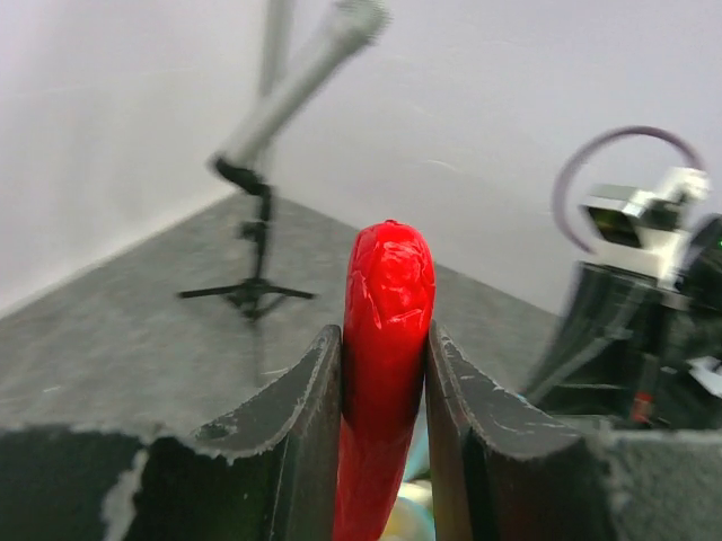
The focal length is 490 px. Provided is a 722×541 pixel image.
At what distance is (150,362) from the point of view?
578mm

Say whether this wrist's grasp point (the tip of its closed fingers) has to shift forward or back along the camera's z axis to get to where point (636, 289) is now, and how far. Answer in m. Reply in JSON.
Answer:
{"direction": "forward", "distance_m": 0.163}

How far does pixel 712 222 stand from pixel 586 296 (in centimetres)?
11.8

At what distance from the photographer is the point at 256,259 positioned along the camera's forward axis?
0.596 m

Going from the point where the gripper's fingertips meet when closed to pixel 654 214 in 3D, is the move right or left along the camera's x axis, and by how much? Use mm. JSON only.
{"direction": "right", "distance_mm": 188}

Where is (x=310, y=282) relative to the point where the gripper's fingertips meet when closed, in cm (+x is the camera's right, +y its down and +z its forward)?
(-8.4, -0.1, 61.4)

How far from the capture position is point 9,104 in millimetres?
526

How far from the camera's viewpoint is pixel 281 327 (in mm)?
671

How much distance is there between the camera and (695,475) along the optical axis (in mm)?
30

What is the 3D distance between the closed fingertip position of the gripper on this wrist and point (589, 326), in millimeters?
236

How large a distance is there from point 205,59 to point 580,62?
1.830ft

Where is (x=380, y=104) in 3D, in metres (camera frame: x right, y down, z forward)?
(0.035, -0.288, 0.842)

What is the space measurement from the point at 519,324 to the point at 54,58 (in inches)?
28.35

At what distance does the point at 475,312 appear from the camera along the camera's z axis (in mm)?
792

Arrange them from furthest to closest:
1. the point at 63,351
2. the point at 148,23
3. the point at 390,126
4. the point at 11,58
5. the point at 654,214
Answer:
the point at 390,126, the point at 148,23, the point at 63,351, the point at 11,58, the point at 654,214

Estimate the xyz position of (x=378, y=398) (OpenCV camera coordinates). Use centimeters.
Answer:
(0.5, 3.4, 12.8)

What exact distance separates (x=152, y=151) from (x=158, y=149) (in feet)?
0.035

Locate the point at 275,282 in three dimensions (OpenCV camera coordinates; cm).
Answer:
(-12.7, 1.8, 74.5)

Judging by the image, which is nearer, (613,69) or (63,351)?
(63,351)

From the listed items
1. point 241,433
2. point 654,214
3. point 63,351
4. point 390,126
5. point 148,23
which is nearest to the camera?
point 241,433

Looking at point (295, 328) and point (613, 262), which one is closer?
point (613, 262)

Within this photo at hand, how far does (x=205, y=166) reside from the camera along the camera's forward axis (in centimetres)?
86.0

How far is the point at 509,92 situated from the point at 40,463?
0.810 m

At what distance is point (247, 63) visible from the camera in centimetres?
84.6

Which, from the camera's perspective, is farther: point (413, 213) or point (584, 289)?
point (413, 213)

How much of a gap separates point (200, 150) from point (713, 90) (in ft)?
2.541

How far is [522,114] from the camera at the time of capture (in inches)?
29.57
